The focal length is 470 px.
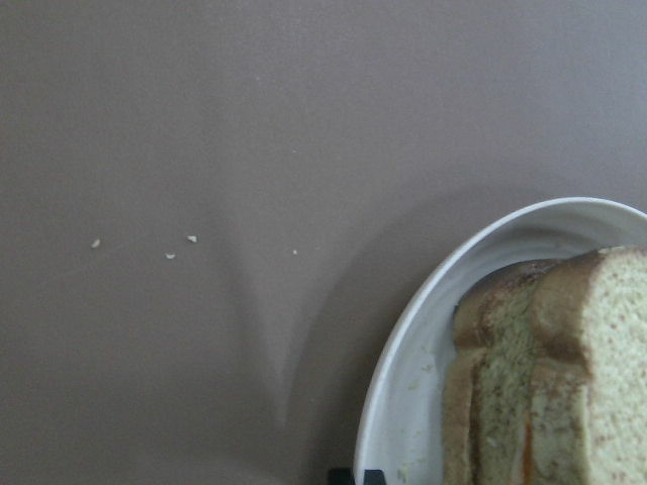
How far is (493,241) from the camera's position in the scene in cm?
18.6

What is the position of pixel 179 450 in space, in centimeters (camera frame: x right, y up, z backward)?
(-4.6, -6.5, -14.9)

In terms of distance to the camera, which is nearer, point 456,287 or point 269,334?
point 269,334

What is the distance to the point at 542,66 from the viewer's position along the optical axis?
0.707 feet

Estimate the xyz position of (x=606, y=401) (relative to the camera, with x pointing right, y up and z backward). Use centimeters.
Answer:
(8.3, -4.6, -13.7)

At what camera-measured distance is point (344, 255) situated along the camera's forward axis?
0.570ft

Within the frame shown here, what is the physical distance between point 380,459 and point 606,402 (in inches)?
2.93

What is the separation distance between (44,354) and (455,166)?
16.1cm

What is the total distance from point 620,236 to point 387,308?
10.8 centimetres

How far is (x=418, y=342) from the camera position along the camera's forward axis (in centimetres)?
17.5

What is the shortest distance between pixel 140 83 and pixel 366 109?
8.1 centimetres

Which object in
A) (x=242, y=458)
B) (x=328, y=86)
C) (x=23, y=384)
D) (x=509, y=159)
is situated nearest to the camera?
(x=23, y=384)

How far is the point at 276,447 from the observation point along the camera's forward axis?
0.524 ft

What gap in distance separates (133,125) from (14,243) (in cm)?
5.0

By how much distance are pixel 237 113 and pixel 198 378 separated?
90 mm

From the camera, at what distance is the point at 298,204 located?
0.554 ft

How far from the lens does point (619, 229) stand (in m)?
0.197

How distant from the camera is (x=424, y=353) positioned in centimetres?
17.7

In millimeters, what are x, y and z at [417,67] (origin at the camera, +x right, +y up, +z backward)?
(38, 72, -191)

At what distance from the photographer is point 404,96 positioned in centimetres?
18.8

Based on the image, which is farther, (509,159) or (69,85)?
(509,159)

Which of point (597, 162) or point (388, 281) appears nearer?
point (388, 281)

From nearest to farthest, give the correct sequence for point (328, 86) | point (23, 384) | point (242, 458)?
point (23, 384)
point (242, 458)
point (328, 86)
